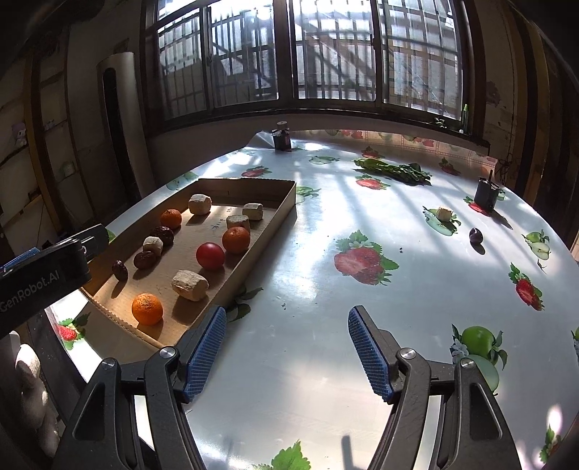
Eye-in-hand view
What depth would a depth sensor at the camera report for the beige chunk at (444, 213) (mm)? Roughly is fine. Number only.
296
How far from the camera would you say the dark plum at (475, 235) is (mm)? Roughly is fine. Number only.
243
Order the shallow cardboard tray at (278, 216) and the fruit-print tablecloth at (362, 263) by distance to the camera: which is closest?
fruit-print tablecloth
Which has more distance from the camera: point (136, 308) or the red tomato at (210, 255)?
red tomato at (210, 255)
